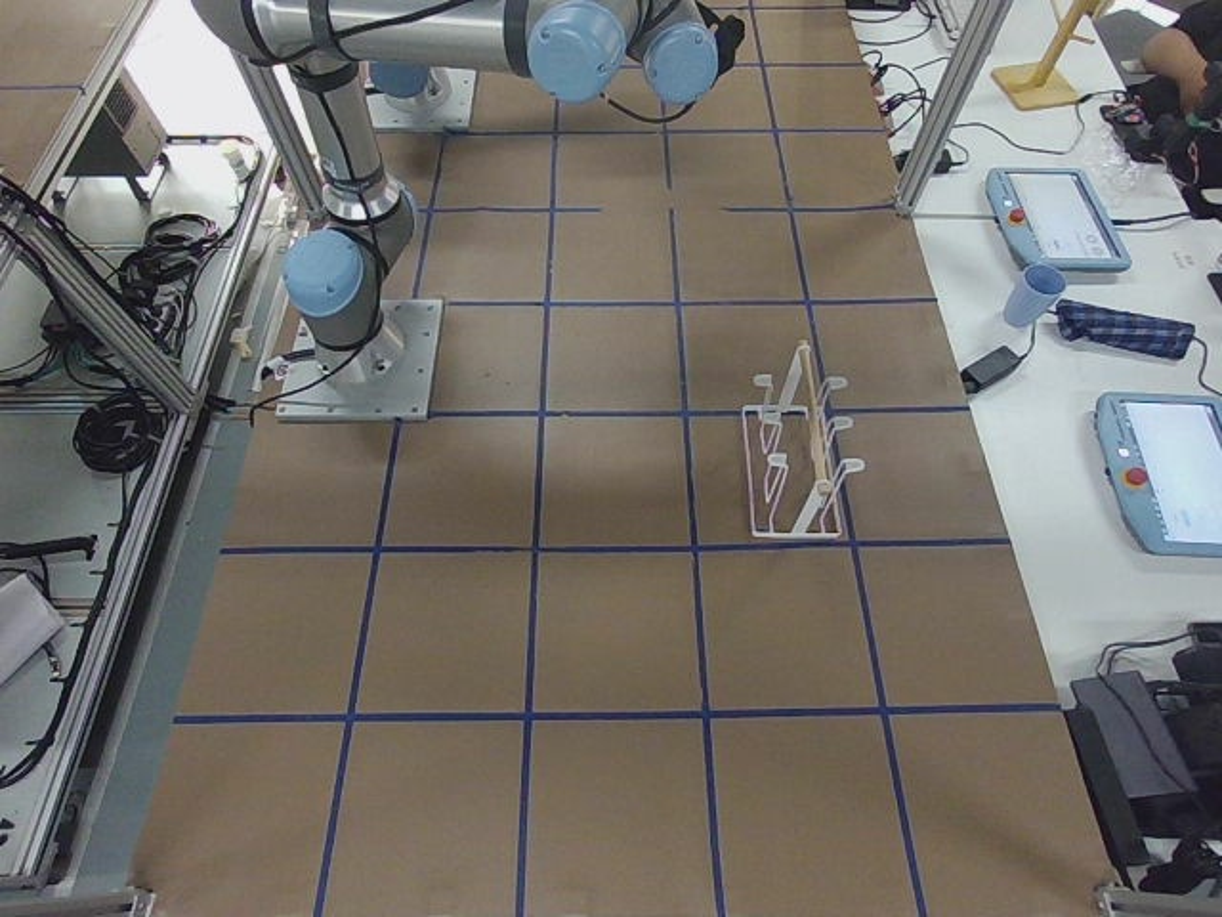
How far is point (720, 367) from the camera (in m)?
1.225
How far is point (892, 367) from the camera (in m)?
1.222
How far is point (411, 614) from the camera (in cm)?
101.3
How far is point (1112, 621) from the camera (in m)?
1.079
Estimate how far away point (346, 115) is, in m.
0.929
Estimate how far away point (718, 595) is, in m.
1.026
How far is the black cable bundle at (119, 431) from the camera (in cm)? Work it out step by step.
Edges: (73, 431), (165, 431)
Real size ≈ 24.7 cm
Size in pixels = 165 - 73 = 92 px
Focal length ≈ 700 px
Depth = focal length * real size / size in pixels = 700 * 24.7 / 92 = 187.9 cm
